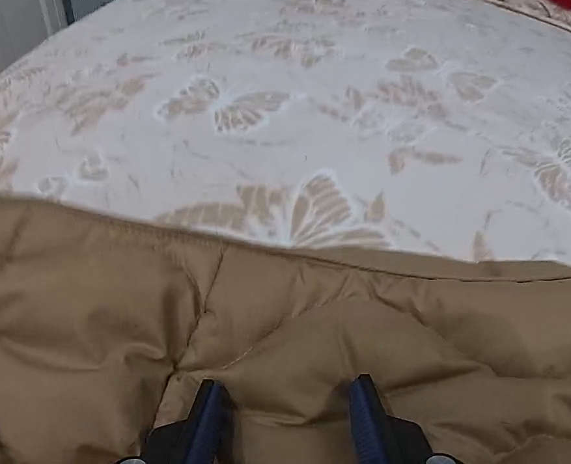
What's the as-the-crow-flies distance from pixel (156, 155) to pixel (529, 401)? Use cm. A rough figure will do.
28 centimeters.
Who is nearer to the camera, pixel (551, 26) or pixel (187, 451)?
Pixel (187, 451).
What distance separates pixel (23, 416) from pixel (398, 424)? Use cm. A rough figure will do.
12 centimeters.
